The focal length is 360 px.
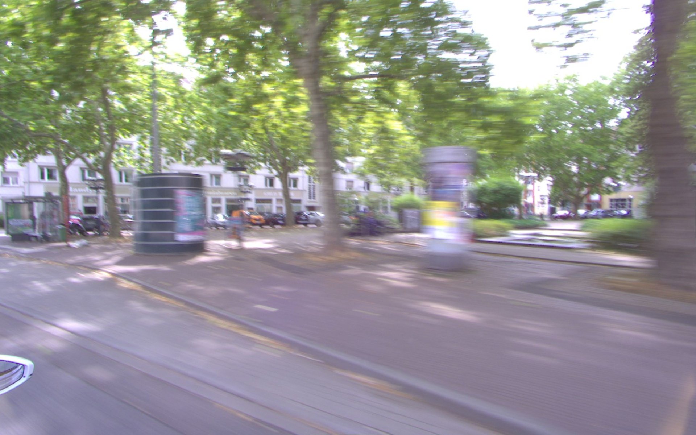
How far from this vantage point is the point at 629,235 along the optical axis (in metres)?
10.2

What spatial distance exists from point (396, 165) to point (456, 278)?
11.5 meters

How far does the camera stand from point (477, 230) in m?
14.6

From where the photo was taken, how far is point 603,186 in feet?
170

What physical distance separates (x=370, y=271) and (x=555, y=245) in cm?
742

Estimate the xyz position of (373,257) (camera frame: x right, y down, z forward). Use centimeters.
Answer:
(76, 96, 1076)

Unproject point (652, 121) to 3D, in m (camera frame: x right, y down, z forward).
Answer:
(4.89, -1.58, 5.72)

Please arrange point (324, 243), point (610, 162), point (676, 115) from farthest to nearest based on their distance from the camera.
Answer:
point (610, 162) → point (324, 243) → point (676, 115)

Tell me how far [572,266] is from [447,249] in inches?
136

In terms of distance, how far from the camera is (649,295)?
19.3 feet

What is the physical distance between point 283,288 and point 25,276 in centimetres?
801

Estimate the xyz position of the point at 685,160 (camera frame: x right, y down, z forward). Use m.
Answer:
(5.25, -0.95, 5.55)

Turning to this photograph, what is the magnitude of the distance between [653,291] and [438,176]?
14.2 ft

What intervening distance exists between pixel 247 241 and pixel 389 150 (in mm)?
8560

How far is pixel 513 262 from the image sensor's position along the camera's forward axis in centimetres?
975

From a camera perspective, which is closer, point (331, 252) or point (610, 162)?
point (331, 252)

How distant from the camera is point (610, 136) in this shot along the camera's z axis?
4616 cm

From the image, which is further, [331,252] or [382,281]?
[331,252]

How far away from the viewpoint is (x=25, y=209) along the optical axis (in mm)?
21362

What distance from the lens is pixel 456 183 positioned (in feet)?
26.6

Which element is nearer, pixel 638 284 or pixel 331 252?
pixel 638 284

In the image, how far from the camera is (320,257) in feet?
34.3

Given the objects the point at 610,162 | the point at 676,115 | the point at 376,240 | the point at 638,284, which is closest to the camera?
the point at 676,115
